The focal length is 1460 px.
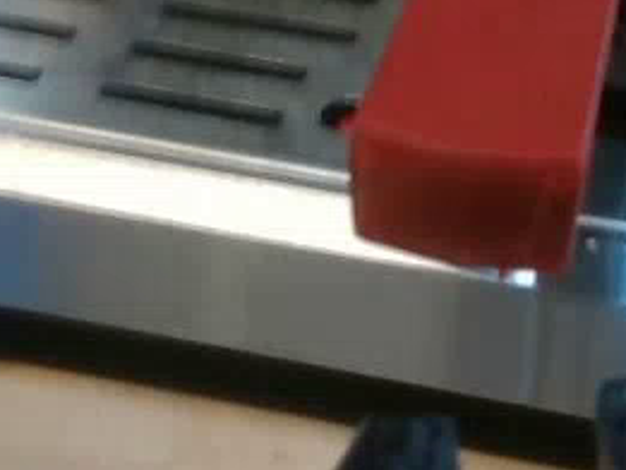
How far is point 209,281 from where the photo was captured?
276mm

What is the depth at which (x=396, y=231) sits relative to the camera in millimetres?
133

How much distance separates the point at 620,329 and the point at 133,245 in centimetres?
9.1

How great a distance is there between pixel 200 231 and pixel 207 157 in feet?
0.052

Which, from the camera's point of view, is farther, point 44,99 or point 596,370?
point 44,99

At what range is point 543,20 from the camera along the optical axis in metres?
0.137

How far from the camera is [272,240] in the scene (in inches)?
10.53

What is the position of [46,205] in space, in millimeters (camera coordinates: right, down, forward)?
(-48, -6, 278)

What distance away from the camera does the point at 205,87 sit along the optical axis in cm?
29.4

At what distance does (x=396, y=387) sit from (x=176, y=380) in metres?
0.048

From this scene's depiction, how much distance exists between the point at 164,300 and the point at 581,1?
0.156 meters

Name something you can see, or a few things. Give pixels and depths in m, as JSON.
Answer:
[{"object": "drip tray", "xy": [193, 29], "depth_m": 0.309}]

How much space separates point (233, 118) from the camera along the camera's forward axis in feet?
0.945

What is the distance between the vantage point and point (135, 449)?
0.299m

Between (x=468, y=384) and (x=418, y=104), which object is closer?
(x=418, y=104)

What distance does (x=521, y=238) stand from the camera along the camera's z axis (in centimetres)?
12.9

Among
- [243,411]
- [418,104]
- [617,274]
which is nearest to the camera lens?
[418,104]

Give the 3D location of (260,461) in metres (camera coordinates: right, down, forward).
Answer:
(-0.010, 0.045, 0.295)
